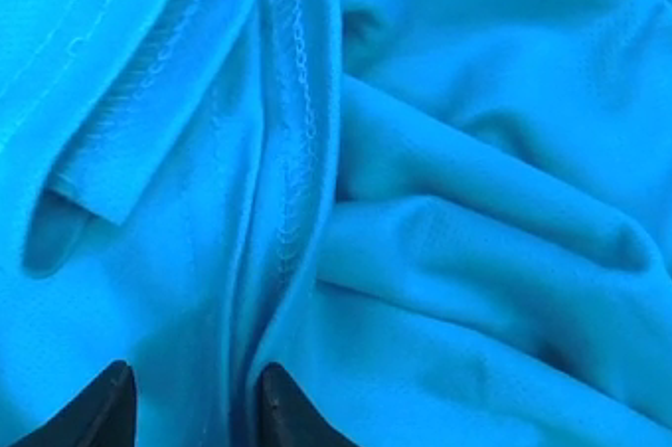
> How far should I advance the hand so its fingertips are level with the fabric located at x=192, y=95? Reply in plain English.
Roughly 3.3 centimetres.
